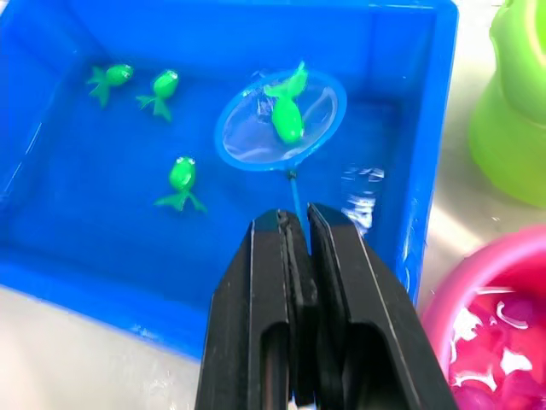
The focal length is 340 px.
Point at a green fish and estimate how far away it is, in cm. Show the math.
Position in the image: (118, 74)
Opposite edges: (91, 95), (119, 64)
Span in pixels = √((119 - 91)² + (95 - 64)²) = 42 px
True span ≈ 3.6 cm
Distance from the camera = focal length × true span / span in pixels = 340 × 3.6 / 42 = 29.1 cm
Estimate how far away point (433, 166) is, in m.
0.138
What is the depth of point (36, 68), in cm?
25.4
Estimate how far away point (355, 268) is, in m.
0.063
